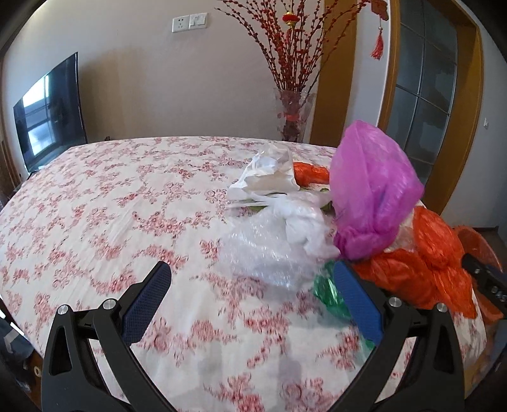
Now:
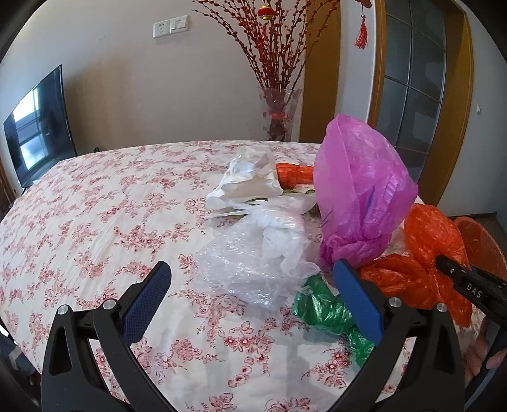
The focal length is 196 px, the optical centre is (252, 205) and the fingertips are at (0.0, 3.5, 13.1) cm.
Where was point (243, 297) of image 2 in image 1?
[265, 280]
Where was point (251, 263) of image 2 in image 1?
[275, 247]
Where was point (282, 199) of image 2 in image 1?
[300, 194]
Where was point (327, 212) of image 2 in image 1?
[342, 208]
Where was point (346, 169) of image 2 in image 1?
[362, 168]
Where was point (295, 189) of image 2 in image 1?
[309, 187]
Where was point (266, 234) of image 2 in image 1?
[289, 222]
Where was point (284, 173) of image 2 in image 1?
[300, 171]
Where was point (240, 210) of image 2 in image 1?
[260, 201]
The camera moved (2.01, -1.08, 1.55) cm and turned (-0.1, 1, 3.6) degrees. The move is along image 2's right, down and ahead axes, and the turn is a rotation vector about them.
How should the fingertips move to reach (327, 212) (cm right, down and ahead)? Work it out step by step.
In image 1: (342, 208)
Lens distortion: too large to triangulate
Depth ≈ 18.1 cm
Right of the camera ≈ 7.3 cm
Down from the camera ≈ 0.7 cm
From the fingertips = (right, down, depth) - fingertips = (7.3, 0.7, 18.1) - (0.0, 3.5, 13.1) = (7.3, -2.8, 5.0) cm
If I closed now, would that point be between the fingertips? no
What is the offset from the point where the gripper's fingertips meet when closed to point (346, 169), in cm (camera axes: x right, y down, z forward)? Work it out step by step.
In image 1: (362, 168)
Lens distortion: too large to triangulate
Depth ≈ 14.5 cm
Right of the camera ≈ 7.6 cm
Down from the camera ≈ -3.0 cm
From the fingertips = (right, down, depth) - fingertips = (7.6, -3.0, 14.5) - (0.0, 3.5, 13.1) = (7.6, -6.5, 1.4) cm
If I closed now, would that point be between the fingertips? no
